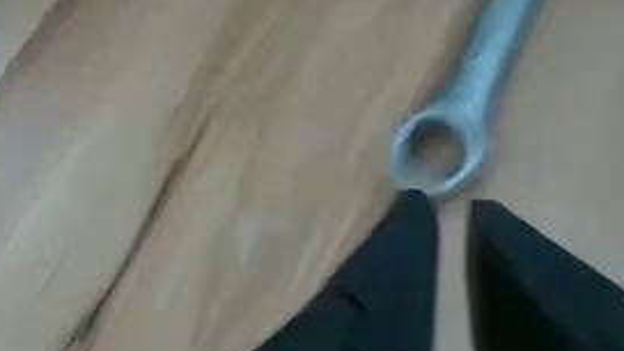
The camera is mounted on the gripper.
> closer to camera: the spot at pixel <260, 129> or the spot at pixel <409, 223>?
the spot at pixel <409, 223>
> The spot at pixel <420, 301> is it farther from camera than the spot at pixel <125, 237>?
no
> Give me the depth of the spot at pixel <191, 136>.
19.9 centimetres
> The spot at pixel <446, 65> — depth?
18.0 centimetres
